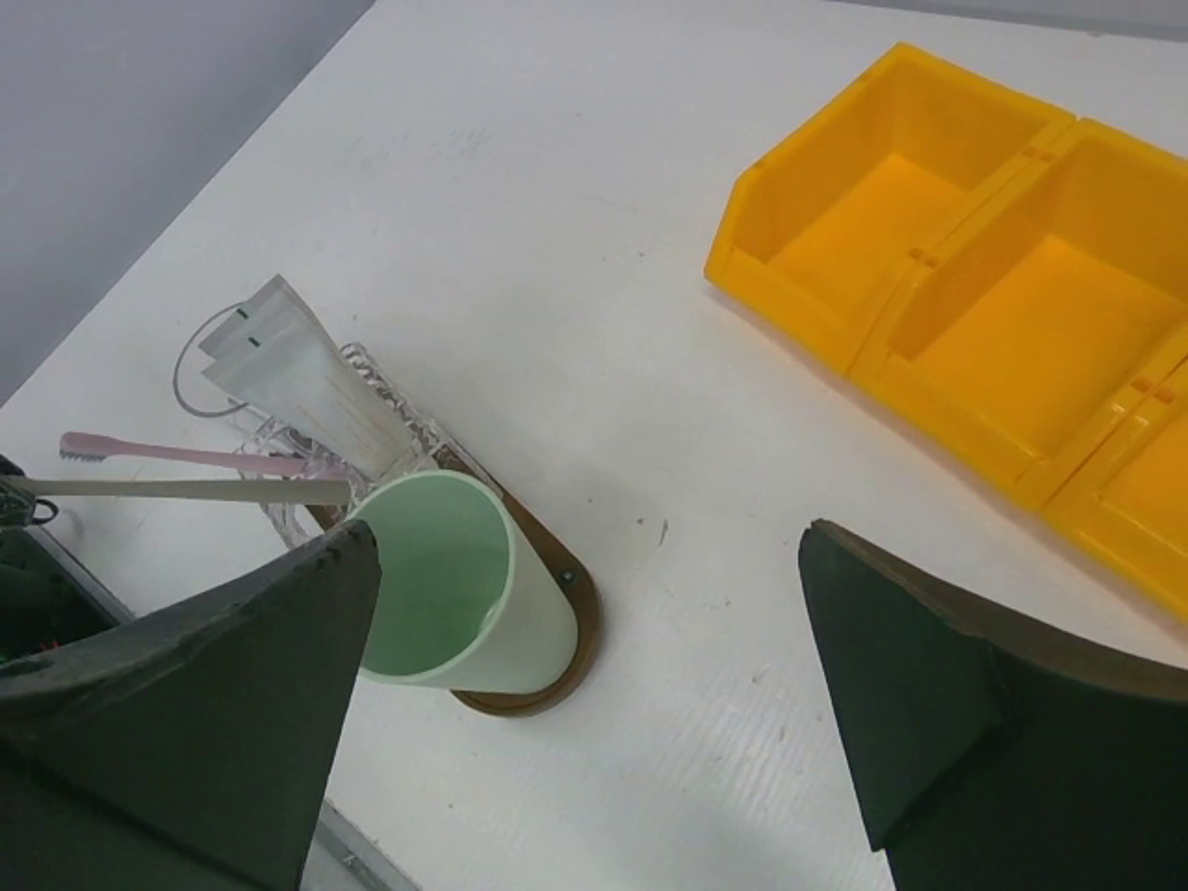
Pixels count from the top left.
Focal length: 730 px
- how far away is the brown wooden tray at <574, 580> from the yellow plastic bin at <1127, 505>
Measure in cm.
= 28.9
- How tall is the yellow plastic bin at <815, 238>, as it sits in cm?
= 7.8
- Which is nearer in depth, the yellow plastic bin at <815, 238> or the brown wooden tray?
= brown wooden tray
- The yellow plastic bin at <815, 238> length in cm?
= 18.2
